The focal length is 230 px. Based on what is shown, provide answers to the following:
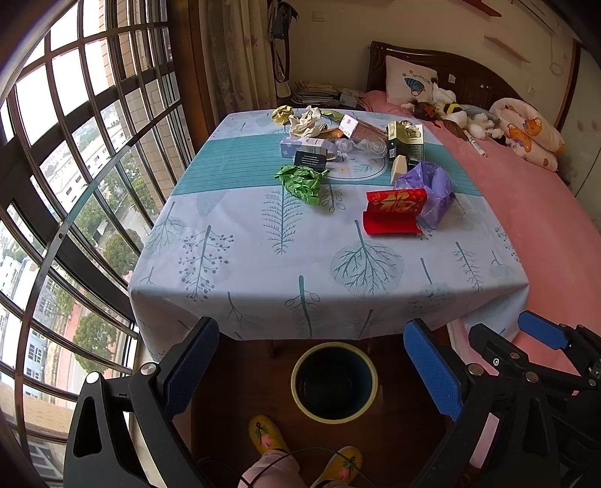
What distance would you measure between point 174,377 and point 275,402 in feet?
2.753

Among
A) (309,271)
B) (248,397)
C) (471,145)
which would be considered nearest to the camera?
(309,271)

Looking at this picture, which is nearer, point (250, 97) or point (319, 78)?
point (250, 97)

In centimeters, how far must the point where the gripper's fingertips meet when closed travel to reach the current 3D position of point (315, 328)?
20.3

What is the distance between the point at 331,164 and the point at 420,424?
0.956m

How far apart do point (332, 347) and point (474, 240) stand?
0.474 m

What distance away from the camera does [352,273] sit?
0.941 ft

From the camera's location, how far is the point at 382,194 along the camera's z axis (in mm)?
306

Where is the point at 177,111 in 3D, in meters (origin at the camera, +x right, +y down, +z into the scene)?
(-0.549, -0.605, 0.691)

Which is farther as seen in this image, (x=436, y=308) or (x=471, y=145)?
(x=471, y=145)

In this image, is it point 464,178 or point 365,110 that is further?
point 365,110

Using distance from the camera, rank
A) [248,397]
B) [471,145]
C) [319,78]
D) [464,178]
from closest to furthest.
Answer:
[464,178]
[248,397]
[471,145]
[319,78]

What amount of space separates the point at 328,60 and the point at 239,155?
1364 mm

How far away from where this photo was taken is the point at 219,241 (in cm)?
31.7

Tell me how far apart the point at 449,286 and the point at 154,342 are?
19.90 inches

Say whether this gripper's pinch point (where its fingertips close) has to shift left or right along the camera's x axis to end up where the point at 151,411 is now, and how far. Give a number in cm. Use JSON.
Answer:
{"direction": "left", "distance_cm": 4.9}

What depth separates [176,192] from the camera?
0.391 meters

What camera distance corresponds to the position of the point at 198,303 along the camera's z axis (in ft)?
0.903

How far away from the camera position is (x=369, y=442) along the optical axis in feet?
2.066

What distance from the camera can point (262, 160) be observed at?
1.452ft

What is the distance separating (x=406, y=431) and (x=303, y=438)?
0.396 metres

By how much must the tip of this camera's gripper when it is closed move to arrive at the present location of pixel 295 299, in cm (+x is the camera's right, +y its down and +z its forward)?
(-1.8, 1.5, 14.0)

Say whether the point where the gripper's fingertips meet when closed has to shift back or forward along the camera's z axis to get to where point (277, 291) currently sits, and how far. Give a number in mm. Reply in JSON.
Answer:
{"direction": "forward", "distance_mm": 141}

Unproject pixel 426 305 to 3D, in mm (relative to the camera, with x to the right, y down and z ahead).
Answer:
(161, 67, 287)

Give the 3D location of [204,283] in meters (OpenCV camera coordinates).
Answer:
(-0.137, 0.034, 0.274)

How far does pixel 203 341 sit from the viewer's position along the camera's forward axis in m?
0.095

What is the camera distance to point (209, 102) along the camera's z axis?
79.6cm
